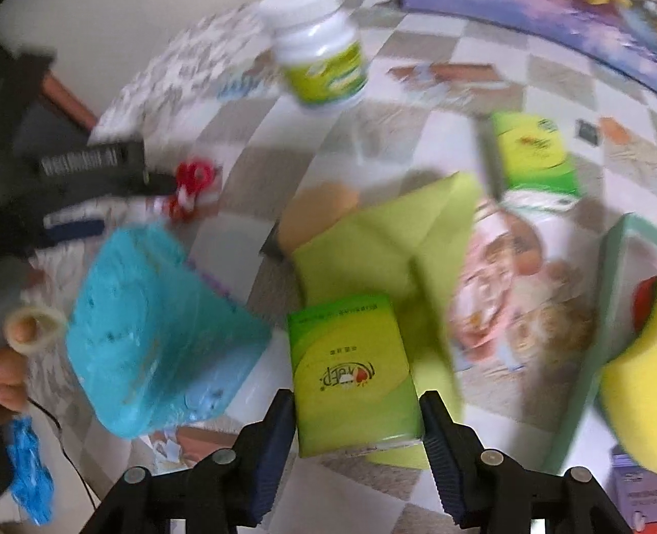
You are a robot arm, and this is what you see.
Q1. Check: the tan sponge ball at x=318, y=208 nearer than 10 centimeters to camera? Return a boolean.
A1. false

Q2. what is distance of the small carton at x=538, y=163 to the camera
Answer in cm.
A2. 14.3 centimeters

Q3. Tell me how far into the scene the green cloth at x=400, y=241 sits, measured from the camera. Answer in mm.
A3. 140 millimeters

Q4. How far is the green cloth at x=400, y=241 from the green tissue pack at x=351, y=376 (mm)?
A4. 65 millimeters

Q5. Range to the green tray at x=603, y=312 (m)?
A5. 0.111 meters

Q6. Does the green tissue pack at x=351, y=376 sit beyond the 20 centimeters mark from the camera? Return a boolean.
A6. false

